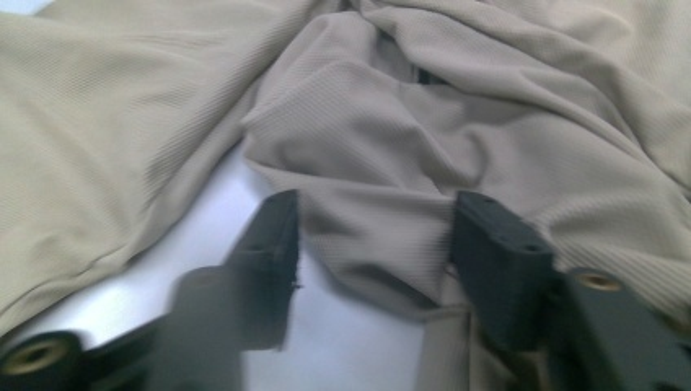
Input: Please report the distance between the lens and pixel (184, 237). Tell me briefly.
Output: 12.7 cm or so.
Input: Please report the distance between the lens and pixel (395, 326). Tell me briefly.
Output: 10.6 cm or so.
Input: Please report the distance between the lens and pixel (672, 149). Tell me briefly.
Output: 10.5 cm or so.
